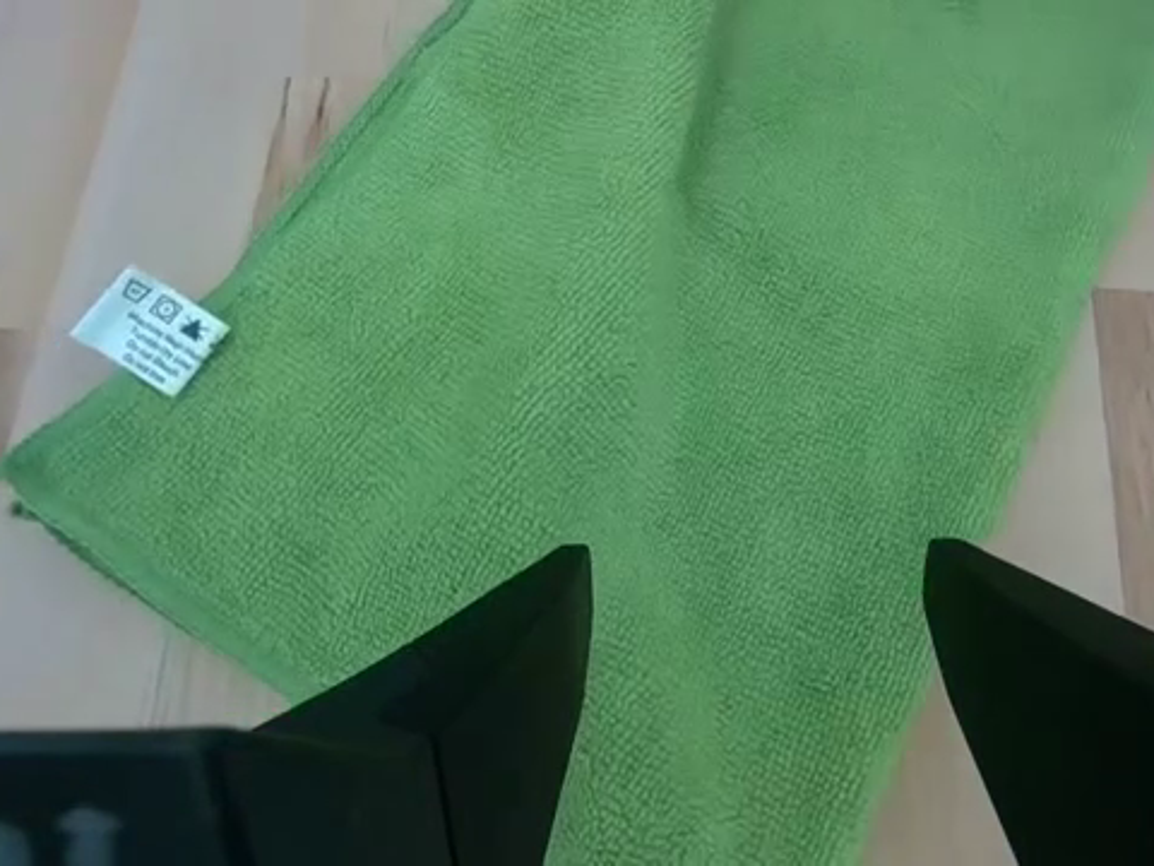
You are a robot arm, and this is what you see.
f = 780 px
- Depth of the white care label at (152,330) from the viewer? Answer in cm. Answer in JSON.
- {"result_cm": 18.3}
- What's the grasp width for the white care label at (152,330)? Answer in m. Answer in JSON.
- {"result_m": 0.021}
